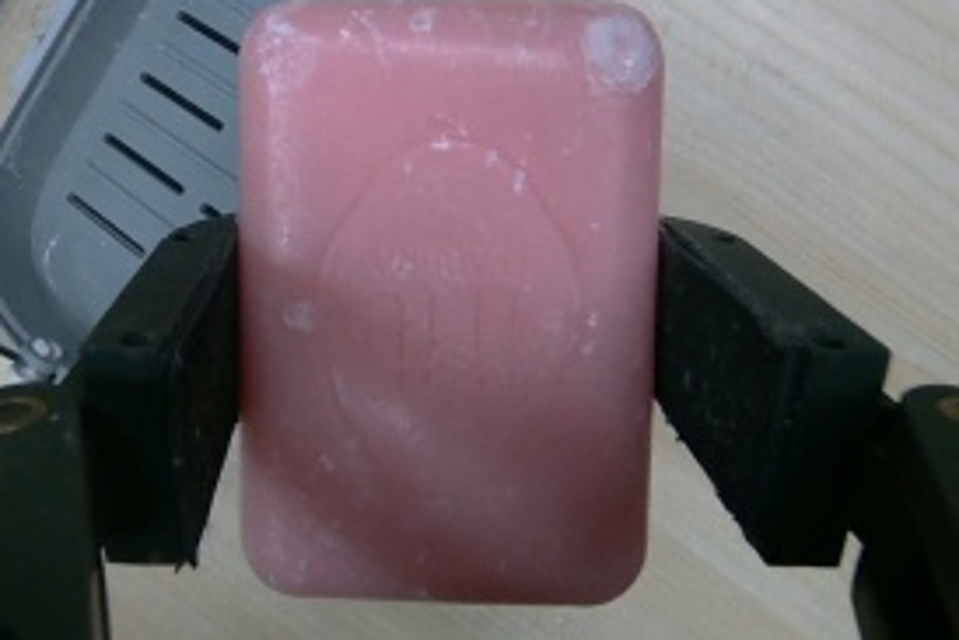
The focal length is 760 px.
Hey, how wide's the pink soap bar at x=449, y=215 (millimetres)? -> ~47 mm.
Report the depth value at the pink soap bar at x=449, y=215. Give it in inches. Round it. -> ~3 in.
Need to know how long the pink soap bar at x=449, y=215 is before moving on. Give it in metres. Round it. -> ~0.07 m.
